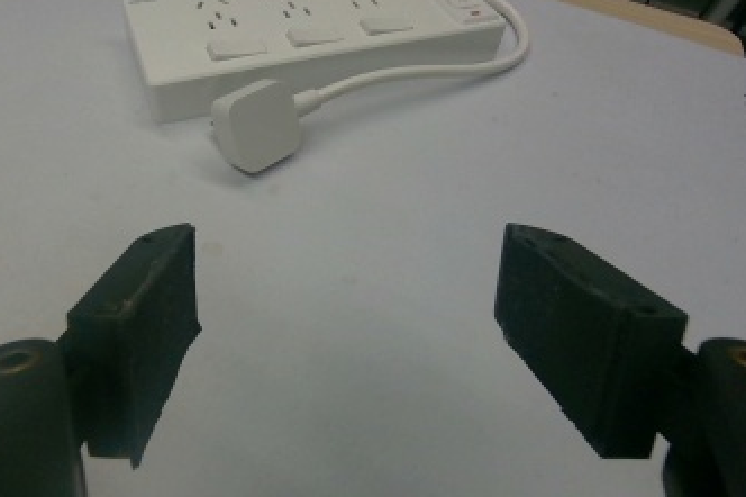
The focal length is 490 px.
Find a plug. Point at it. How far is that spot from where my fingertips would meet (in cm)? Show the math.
Where the fingertips would meet: pixel (341, 255), depth ≈ 11.2 cm
Plug: pixel (259, 131), depth ≈ 22.2 cm
Forward = object depth − fingertip depth = 22.2 − 11.2 = 11.0 cm
Right of the fingertips ≈ -2.8 cm
Down from the fingertips ≈ -4.9 cm
Distance = √(forward² + right² + down²) = √(11.0² + (-2.8)² + (-4.9)²) = 12.4 cm
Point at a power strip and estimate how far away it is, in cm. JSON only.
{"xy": [304, 30], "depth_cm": 26.7}
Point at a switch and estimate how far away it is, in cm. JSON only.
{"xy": [225, 50], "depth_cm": 25.1}
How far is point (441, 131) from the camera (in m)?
0.263
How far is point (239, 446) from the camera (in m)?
0.158
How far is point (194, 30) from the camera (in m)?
0.264
